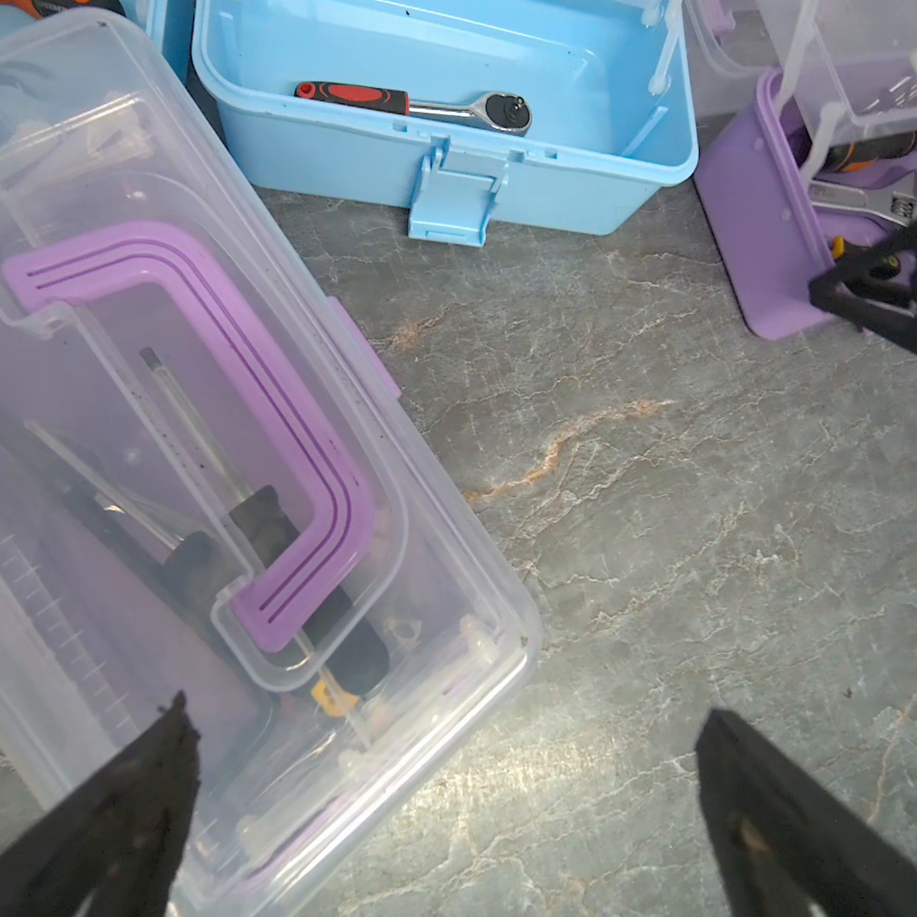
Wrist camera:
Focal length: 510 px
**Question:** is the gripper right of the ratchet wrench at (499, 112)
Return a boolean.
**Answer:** False

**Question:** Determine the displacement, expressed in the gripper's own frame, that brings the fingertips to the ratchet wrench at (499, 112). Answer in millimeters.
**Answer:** You'd move 43mm right, 122mm up and 326mm forward.

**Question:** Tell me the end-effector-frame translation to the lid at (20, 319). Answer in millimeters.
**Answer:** It needs 122mm left, 52mm up and 90mm forward.

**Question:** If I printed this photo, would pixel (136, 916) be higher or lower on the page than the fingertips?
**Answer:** Pixel (136, 916) is lower in the photo.

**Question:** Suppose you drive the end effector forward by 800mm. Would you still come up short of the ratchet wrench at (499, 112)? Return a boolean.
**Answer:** False

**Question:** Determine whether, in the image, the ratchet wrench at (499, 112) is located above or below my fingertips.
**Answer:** In the image, the ratchet wrench at (499, 112) is above the fingertips.

